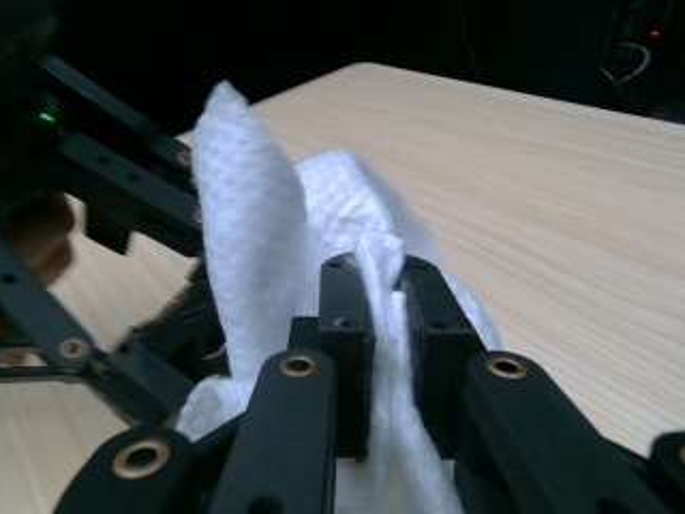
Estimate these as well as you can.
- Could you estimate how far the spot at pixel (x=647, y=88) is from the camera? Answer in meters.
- 1.639 m
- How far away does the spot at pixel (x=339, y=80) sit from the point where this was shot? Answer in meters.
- 0.612 m
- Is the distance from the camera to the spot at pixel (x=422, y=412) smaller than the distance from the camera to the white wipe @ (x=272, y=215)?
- Yep
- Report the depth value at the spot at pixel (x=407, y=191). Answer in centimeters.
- 37.4 cm
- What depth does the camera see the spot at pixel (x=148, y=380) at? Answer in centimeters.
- 11.8 cm
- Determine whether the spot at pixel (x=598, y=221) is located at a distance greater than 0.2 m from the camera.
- Yep
